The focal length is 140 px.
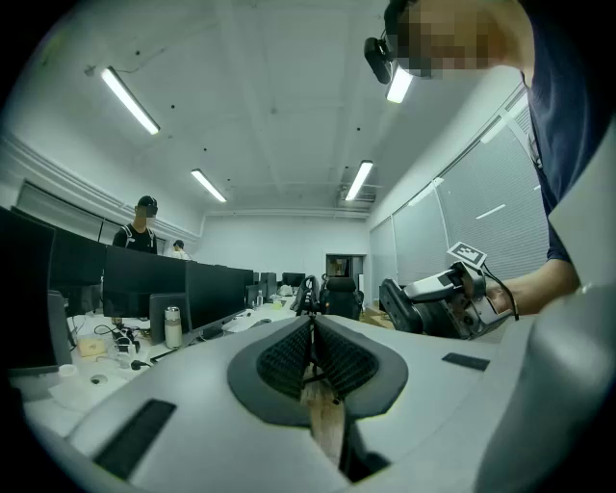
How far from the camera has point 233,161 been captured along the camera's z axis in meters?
2.71

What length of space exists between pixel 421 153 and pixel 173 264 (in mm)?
3176

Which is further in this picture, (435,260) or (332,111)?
(332,111)

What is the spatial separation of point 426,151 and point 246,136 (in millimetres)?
3002

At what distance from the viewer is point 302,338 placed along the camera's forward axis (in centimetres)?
9.1

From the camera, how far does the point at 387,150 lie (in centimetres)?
256.4

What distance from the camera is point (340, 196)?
392.9 centimetres

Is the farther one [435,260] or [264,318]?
[435,260]

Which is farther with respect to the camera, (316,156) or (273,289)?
(316,156)

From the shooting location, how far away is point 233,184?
11.306 ft

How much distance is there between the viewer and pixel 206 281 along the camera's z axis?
645 mm

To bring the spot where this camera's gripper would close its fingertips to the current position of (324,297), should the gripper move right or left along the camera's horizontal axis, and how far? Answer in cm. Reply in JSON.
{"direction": "right", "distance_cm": 18.3}

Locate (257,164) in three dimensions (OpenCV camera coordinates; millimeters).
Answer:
(-1150, -1813, 2907)

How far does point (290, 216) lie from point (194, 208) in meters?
2.81

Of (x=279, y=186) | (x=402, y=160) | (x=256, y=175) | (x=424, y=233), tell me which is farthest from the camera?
(x=279, y=186)

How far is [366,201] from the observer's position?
369.6 cm

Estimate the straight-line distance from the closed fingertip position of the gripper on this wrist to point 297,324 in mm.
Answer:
24

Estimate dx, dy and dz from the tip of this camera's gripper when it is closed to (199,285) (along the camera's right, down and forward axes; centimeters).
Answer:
(-53.2, 14.1, 47.9)

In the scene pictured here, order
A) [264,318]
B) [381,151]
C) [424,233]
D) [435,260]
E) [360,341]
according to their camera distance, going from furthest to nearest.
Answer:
[381,151]
[424,233]
[435,260]
[264,318]
[360,341]

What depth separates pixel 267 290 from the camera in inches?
75.61

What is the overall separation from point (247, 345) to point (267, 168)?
3636 mm

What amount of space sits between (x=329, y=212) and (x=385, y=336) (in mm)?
3995

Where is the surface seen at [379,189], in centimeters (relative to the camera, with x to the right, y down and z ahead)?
(171.1, -135.3, 318.5)

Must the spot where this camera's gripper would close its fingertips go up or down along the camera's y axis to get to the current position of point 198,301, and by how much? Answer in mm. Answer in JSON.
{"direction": "down", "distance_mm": 213}

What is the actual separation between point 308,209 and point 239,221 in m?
2.07

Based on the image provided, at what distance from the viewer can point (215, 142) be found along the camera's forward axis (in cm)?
216.9

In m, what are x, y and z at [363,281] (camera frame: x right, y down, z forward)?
(1.503, 1.013, 3.810)
